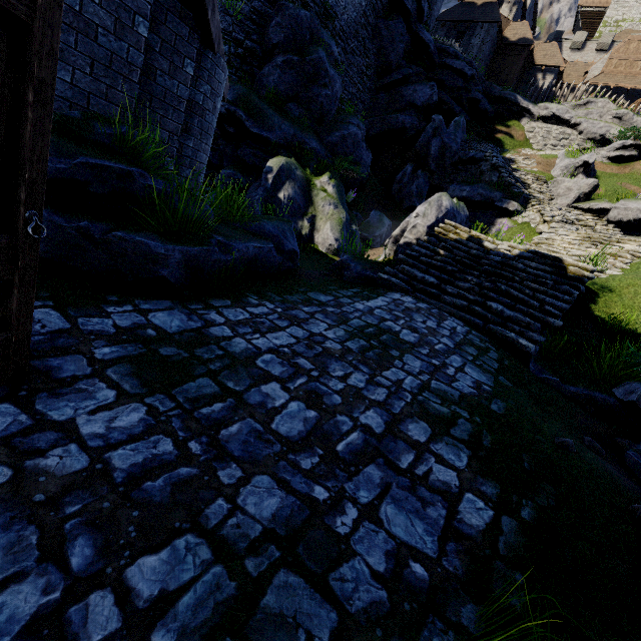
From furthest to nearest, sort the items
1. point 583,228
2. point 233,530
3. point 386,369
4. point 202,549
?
point 583,228 → point 386,369 → point 233,530 → point 202,549

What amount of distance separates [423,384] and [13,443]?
3432mm

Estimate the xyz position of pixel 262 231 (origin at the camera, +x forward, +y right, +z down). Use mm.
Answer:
(6164, -1108, -1705)

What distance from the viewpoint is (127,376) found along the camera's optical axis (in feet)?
7.98

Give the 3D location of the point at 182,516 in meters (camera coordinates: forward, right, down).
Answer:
(1.65, -0.71, 1.01)

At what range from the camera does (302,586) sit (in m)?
1.54

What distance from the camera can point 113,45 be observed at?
4.07 metres

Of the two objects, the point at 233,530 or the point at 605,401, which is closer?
the point at 233,530

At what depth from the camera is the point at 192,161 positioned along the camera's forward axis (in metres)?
6.32

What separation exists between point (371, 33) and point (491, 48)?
61.9 ft

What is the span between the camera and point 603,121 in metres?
25.2

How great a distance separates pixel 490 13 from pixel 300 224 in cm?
3648

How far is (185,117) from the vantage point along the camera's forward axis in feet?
19.0

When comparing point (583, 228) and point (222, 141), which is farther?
point (583, 228)

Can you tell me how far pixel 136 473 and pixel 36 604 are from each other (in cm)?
64

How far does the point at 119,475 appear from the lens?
68.2 inches

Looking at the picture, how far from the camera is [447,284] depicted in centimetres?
765

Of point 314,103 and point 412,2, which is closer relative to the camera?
point 314,103

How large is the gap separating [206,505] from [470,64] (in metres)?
34.9

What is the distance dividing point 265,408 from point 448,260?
6.99m

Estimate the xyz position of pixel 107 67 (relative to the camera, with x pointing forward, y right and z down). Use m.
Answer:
(4.12, -2.74, -3.25)

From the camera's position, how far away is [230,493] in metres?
1.87

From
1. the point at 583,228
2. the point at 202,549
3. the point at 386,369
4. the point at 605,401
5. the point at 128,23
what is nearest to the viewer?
the point at 202,549
